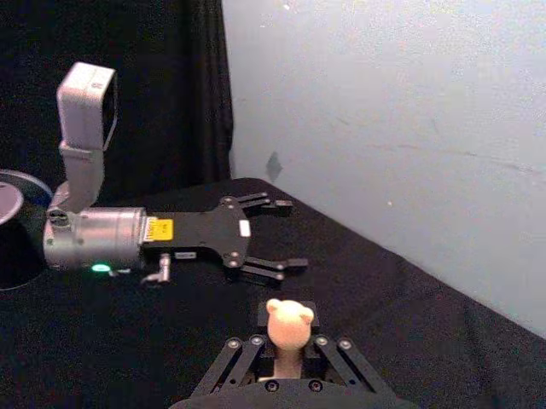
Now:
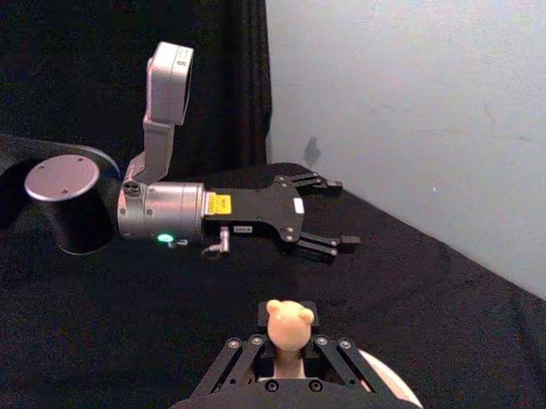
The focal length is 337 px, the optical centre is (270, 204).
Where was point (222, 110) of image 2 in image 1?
[183, 124]
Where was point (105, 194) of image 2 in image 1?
[30, 223]
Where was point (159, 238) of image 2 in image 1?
[94, 268]
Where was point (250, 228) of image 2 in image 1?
[193, 254]
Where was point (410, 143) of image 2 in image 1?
[367, 158]
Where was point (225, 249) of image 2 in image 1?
[165, 278]
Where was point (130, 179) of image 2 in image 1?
[56, 207]
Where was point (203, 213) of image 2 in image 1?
[141, 240]
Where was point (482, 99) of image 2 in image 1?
[430, 115]
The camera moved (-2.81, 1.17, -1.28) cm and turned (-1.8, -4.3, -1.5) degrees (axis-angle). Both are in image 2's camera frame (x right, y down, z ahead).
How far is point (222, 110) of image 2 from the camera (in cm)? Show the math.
Match in image 1: (183, 124)
Lens distortion: small
Without the rotation = (183, 124) rotated by (1.8, 4.3, 1.5) degrees = (211, 112)
Parallax in x = 211 − 222 = -11 px
Pixels from centre = 211 − 270 = -59 px
Depth = (focal length × move right − pixels from centre × move ahead) / parallax = (337 × (-2.81) − (-59) × (-1.28)) / (-11) = (-946.97 − 75.52) / (-11) = -1022.49 / (-11) = 93.0 cm
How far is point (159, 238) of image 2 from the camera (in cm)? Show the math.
Match in image 1: (94, 268)
Lens distortion: small
Without the rotation = (94, 268) rotated by (1.8, 4.3, 1.5) degrees = (124, 251)
Parallax in x = 124 − 159 = -35 px
Pixels from centre = 124 − 270 = -146 px
Depth = (focal length × move right − pixels from centre × move ahead) / parallax = (337 × (-2.81) − (-146) × (-1.28)) / (-35) = (-946.97 − 186.88) / (-35) = -1133.85 / (-35) = 32.4 cm
